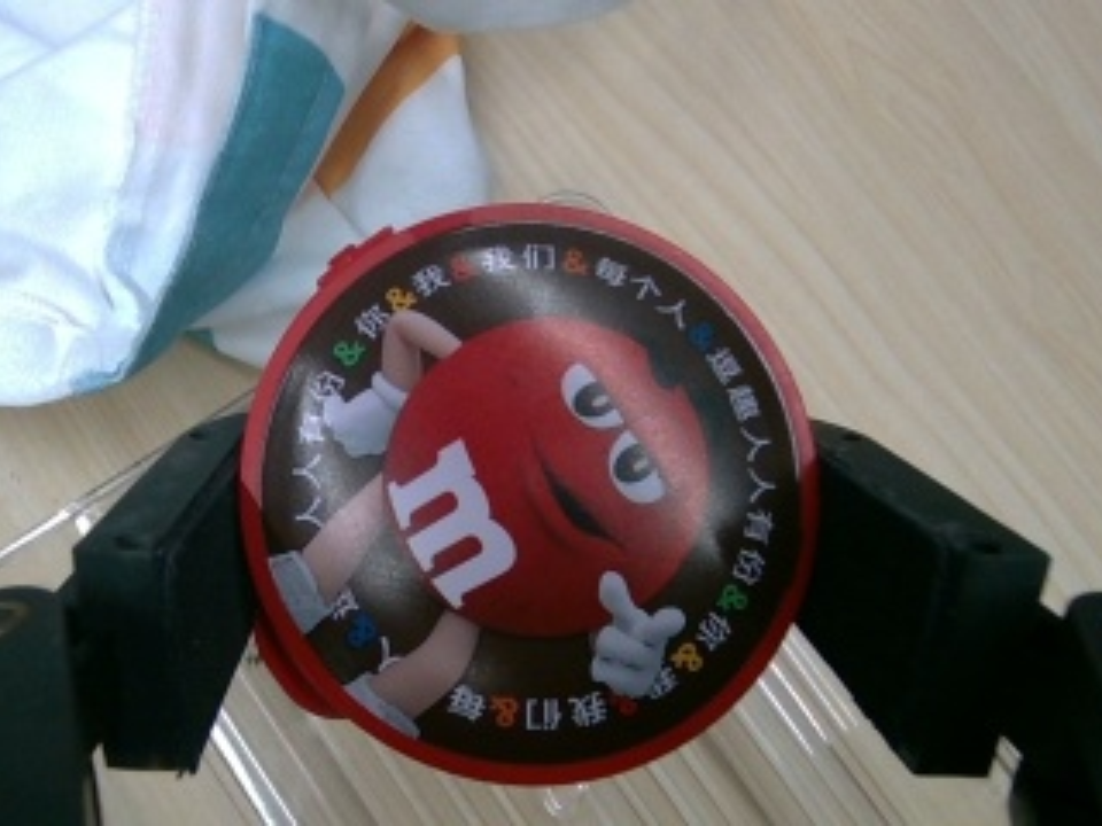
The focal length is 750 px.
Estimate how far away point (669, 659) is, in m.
0.078
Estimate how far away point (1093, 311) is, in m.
0.261
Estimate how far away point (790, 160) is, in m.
0.261
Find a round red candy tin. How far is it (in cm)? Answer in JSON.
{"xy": [525, 493], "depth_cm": 7.8}
